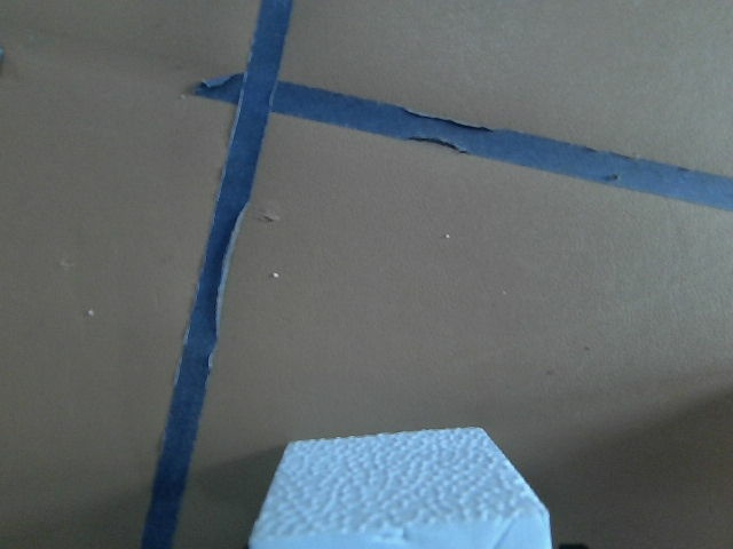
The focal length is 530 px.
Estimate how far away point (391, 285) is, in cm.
16.2
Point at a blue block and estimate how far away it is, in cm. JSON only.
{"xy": [441, 488], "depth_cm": 11.9}
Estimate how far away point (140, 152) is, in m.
0.161
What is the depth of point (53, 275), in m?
0.161
